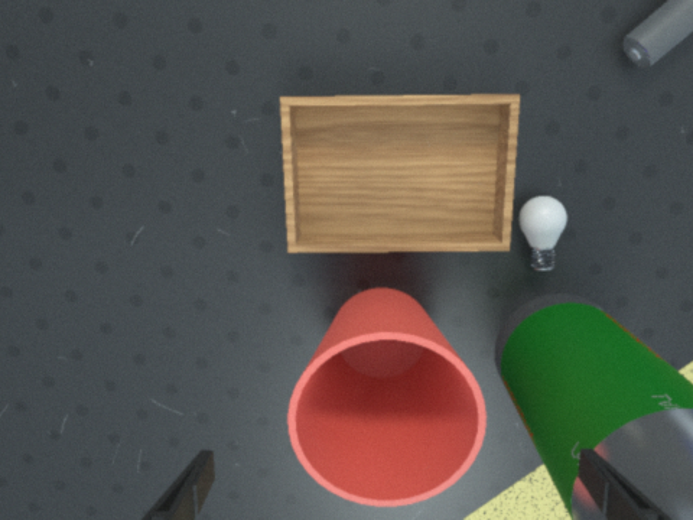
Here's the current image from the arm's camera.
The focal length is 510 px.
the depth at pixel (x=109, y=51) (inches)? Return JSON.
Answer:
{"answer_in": 10.2}
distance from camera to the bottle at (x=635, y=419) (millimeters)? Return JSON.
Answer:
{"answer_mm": 171}
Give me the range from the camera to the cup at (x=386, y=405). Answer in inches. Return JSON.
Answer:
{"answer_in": 10.8}
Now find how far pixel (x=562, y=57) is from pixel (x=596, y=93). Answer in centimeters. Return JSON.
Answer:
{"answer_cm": 2.6}
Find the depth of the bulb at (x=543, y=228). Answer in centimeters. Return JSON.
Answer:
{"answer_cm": 25.1}
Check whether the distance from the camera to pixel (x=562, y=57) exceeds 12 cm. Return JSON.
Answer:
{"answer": true}
